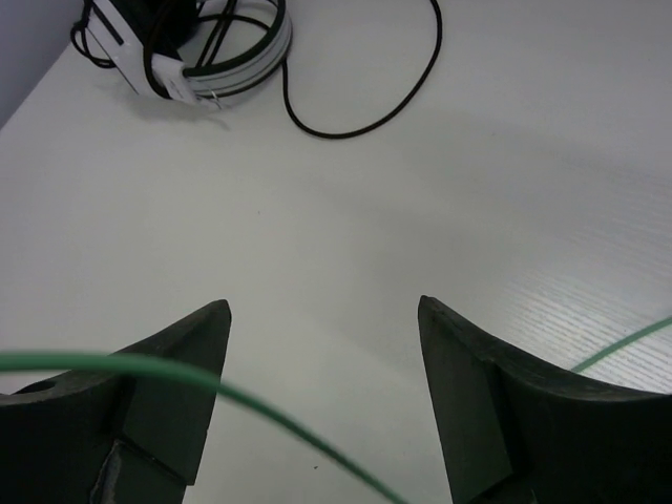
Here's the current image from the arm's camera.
How far is the spot at pixel x=297, y=252 from where the picture was taken?
around 31.1cm
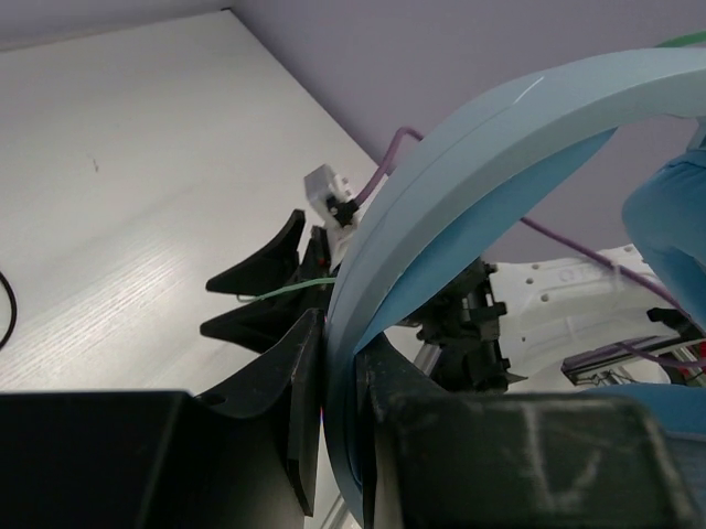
How far is the spot at pixel x=642, y=144 from where the picture was taken?
around 64.3cm
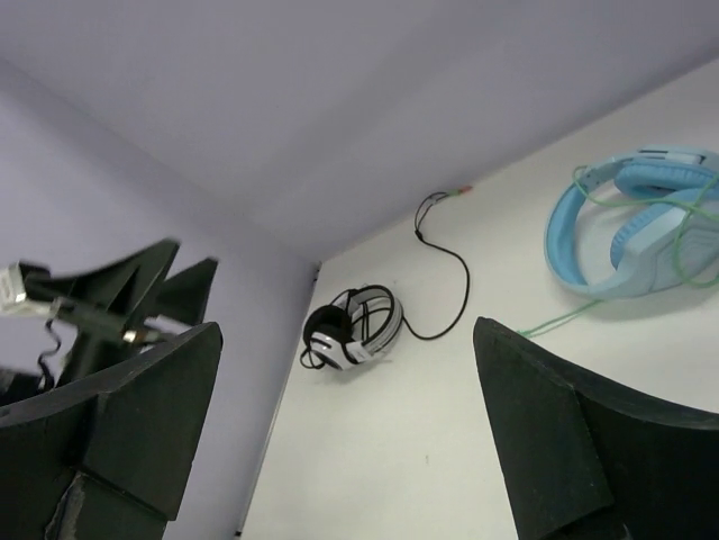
How far is the spot at pixel x=118, y=378 from where the picture was taken?
around 9.5cm
